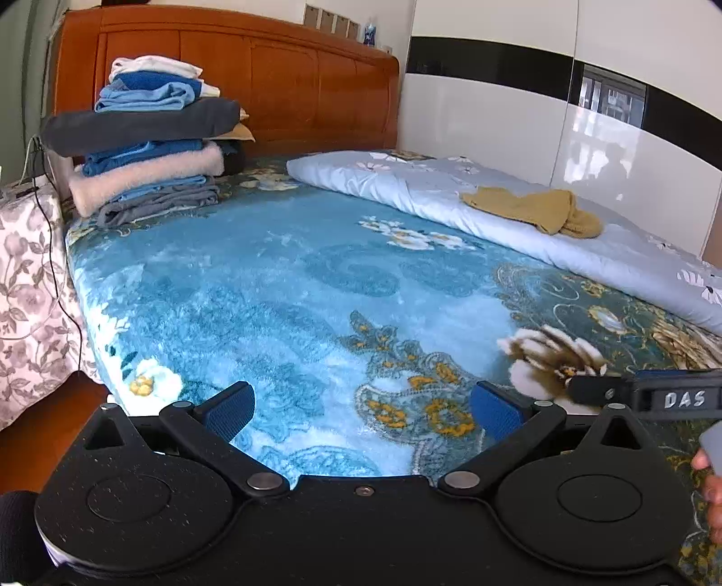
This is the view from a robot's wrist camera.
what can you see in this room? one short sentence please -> a bed with a wooden headboard, bedding, a pile of folded fabrics, a mustard-yellow cloth, shiny white panels with a black band, and a gripper up front.
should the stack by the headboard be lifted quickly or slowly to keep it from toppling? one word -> slowly
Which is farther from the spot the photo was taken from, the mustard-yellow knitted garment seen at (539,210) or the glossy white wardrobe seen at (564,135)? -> The glossy white wardrobe
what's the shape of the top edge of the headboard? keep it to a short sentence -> it's a long, gently curved edge.
